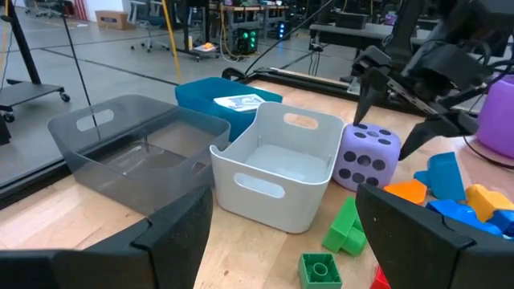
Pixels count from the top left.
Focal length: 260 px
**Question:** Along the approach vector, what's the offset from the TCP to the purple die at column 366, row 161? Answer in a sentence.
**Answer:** Along the tool axis, the purple die at column 366, row 161 sits beyond the tool tip by 24.2 centimeters.

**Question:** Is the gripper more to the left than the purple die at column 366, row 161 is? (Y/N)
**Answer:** Y.

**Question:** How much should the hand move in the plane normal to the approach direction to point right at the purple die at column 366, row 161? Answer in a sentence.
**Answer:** In the tool frame, pointing the fingers straight at the purple die at column 366, row 161 calls for a shift of 14.1 centimeters to the right and 9.0 centimeters down.

